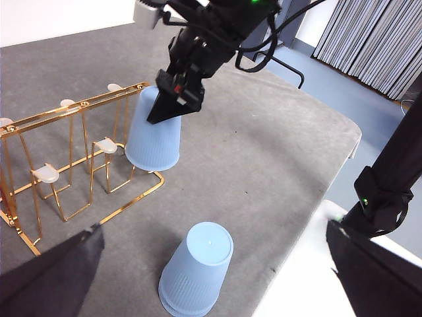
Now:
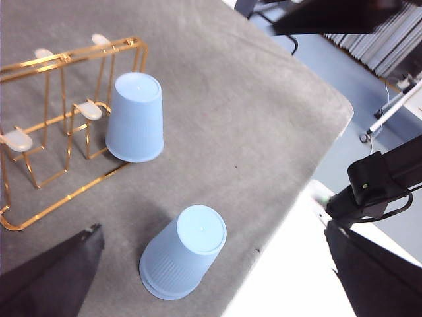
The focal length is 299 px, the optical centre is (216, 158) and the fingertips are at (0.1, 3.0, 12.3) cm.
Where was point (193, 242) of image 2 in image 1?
[203, 255]
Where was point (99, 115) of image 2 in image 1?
[115, 149]
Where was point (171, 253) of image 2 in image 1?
[184, 269]
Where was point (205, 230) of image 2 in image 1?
[213, 243]
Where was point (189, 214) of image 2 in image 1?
[197, 230]
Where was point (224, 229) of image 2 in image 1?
[231, 241]
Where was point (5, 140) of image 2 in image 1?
[37, 175]
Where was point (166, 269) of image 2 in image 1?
[182, 287]
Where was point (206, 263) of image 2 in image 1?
[219, 276]
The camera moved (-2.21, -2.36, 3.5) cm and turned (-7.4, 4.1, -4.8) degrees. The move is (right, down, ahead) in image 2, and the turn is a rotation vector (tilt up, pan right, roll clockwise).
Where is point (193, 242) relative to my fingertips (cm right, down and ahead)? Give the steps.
Same point in image 1: (203, 255)
Lens distortion: small
Corrected for the turn = (203, 255) rotated by (7.4, -4.1, 4.8) degrees = (176, 212)
Shift in y = 212 - 242 = -30 px
Pixels from centre = 212 - 158 = 54 px
Depth = (focal length * move down - pixels from centre * move ahead) / shift = (299 * (-2.36) - 54 * 3.5) / (-30) = (-705.64 - 189) / (-30) = -894.64 / (-30) = 29.8 cm
Right of the camera = (x - centre x) * depth / focal length = (193 - 216) * 29.8 / 299 = -2.3 cm
Down from the camera = (y - centre y) * depth / focal length = (242 - 158) * 29.8 / 299 = 8.4 cm
From the fingertips = (right, down, depth) - fingertips = (-2.3, 8.4, 29.8) - (0.1, 3.0, 12.3) = (-2.4, 5.4, 17.5) cm
Between the fingers? no
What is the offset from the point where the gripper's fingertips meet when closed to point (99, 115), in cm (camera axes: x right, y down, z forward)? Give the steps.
Same point in image 1: (115, 149)
Lens distortion: small, but the parallax is too slight for a reliable depth
Estimated depth ≈ 33.3 cm
Right of the camera = (x - centre x) * depth / focal length = (99 - 216) * 33.3 / 299 = -13.0 cm
Down from the camera = (y - centre y) * depth / focal length = (115 - 158) * 33.3 / 299 = -4.8 cm
From the fingertips = (right, down, depth) - fingertips = (-13.0, -4.8, 33.3) - (0.1, 3.0, 12.3) = (-13.1, -7.8, 21.0) cm
Between the fingers? no
